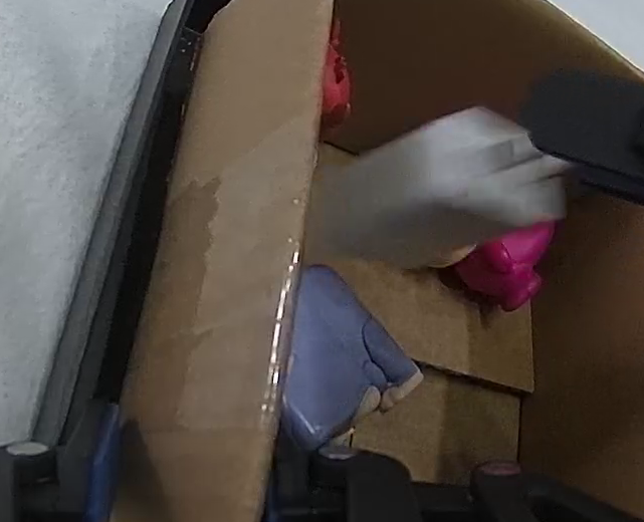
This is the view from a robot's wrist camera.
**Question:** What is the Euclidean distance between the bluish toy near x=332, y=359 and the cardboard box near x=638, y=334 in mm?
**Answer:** ~119 mm

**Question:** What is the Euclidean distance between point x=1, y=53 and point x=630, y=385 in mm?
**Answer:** ~224 mm

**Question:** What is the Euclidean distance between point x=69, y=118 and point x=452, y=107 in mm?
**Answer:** ~117 mm

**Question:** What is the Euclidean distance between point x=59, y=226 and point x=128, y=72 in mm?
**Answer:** ~59 mm

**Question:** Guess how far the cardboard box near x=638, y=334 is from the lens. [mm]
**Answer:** ~235 mm

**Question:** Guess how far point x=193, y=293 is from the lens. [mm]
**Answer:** ~149 mm

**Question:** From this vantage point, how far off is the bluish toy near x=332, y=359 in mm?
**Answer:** ~177 mm

